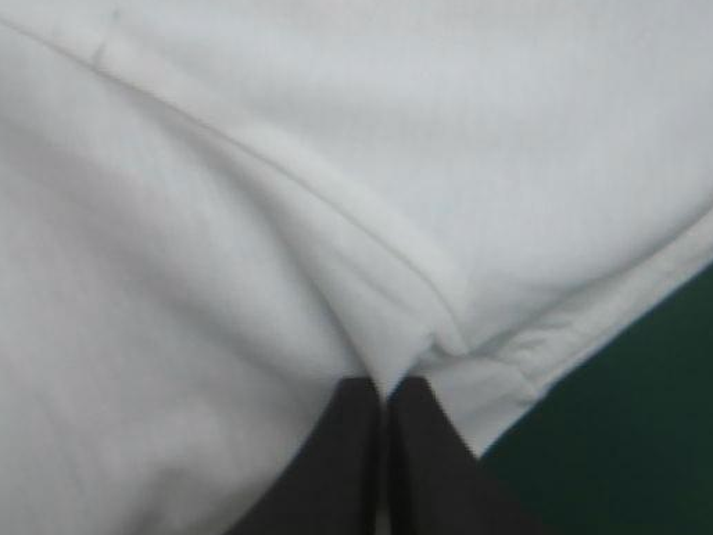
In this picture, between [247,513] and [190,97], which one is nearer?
[247,513]

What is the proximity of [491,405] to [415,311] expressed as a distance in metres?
0.03

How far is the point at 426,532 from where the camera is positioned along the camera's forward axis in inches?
2.87

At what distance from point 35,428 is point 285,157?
65 millimetres

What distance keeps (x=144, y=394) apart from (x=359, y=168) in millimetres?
57

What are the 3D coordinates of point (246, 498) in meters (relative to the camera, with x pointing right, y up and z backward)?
(-0.020, -0.042, -0.128)

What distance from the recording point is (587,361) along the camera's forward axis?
0.445 feet

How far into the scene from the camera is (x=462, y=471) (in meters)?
0.09

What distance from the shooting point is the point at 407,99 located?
0.12 metres

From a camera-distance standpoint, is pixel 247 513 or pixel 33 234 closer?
pixel 247 513

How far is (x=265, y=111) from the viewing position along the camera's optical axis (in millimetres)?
118

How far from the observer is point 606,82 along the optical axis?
127 mm

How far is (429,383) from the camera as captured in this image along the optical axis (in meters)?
0.12

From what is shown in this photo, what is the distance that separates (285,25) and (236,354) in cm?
5.9

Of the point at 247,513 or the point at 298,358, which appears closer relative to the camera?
the point at 247,513

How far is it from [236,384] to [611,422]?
0.07 meters

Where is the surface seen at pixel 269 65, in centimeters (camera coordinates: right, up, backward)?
(-1.5, 3.5, -11.7)

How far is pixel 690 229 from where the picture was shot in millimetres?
134

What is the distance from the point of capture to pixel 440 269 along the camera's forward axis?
12.0 centimetres

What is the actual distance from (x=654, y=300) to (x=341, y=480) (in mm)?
82

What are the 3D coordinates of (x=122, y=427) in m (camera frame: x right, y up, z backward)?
(-0.042, -0.029, -0.127)
